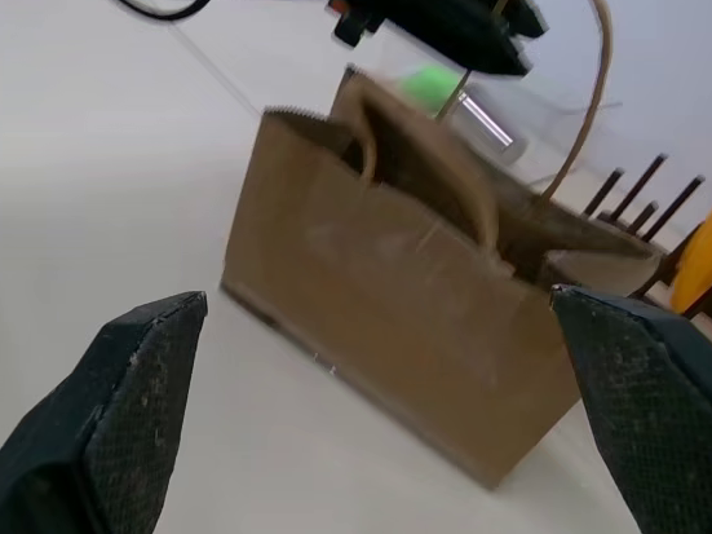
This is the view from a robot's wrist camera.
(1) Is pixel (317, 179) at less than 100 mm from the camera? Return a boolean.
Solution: False
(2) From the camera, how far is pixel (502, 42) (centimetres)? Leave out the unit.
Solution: 22.6
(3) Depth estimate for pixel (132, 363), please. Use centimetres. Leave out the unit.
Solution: 6.7
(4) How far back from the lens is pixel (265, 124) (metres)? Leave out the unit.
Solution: 0.241
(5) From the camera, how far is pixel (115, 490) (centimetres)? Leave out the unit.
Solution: 6.2
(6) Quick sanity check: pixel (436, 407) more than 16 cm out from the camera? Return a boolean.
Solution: True
